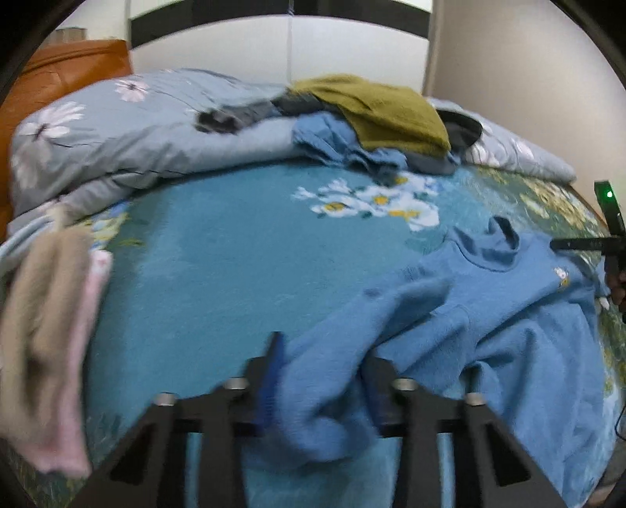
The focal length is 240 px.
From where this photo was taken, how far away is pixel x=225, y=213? 266 millimetres
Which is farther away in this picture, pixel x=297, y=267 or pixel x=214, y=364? pixel x=297, y=267
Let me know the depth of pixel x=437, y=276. 198 millimetres
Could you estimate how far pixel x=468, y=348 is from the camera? 133 millimetres
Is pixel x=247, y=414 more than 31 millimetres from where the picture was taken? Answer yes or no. yes
